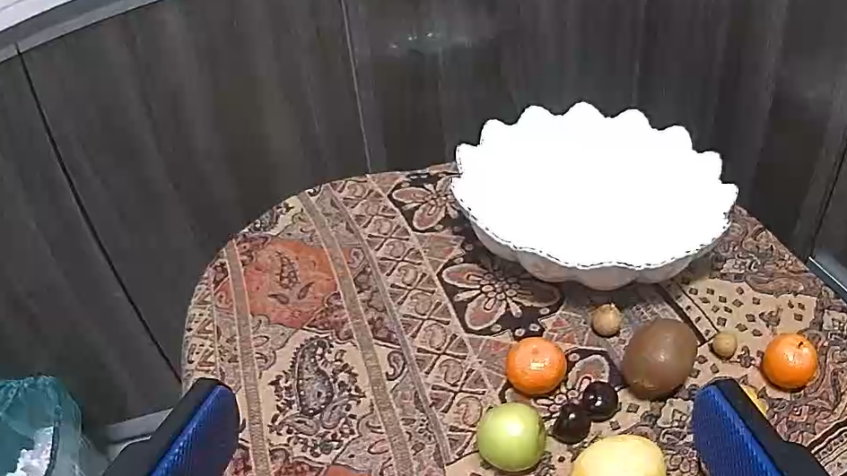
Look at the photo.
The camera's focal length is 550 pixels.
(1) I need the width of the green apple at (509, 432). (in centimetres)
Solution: 4.5 cm
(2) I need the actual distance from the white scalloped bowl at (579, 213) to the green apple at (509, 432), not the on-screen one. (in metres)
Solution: 0.294 m
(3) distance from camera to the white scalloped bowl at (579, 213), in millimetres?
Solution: 580 mm
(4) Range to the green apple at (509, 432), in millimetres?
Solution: 344 mm
